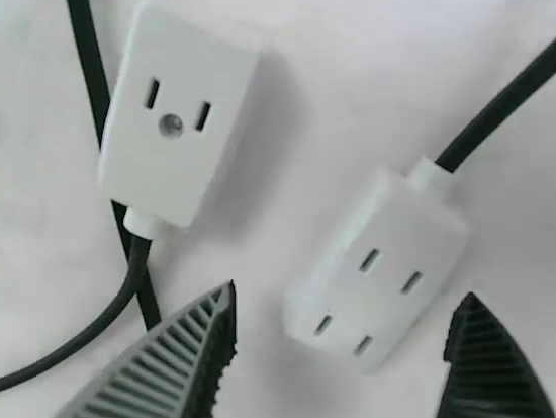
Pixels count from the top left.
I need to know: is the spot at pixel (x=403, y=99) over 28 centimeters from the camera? no
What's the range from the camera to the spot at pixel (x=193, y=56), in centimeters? 9.4
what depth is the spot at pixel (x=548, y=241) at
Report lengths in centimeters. 13.1
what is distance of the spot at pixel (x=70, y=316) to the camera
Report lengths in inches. 5.5
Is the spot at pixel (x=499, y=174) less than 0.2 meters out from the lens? yes
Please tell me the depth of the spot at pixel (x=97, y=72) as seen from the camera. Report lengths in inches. 4.3
